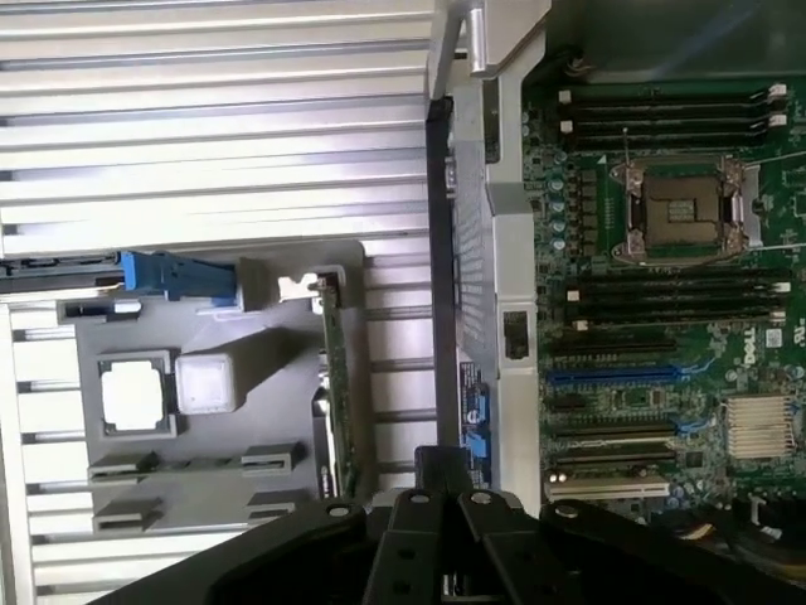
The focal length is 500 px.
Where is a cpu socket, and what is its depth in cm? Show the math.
Position in the image: (686, 204)
Opposite edges: (627, 211), (751, 209)
Apparent size = sqrt((751 - 627)^2 + (211 - 209)^2) = 124 px
Physical size: about 8.5 cm
Depth = focal length * physical size / apparent size = 500 * 8.5 / 124 = 34.3 cm
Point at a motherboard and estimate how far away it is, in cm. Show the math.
Position in the image: (668, 188)
Opposite edges: (663, 84), (673, 511)
Apparent size = sqrt((673 - 663)^2 + (511 - 84)^2) = 427 px
Physical size: about 30.5 cm
Depth = focal length * physical size / apparent size = 500 * 30.5 / 427 = 35.7 cm
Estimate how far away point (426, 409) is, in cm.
37.9
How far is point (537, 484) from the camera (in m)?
0.207
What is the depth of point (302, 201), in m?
0.372
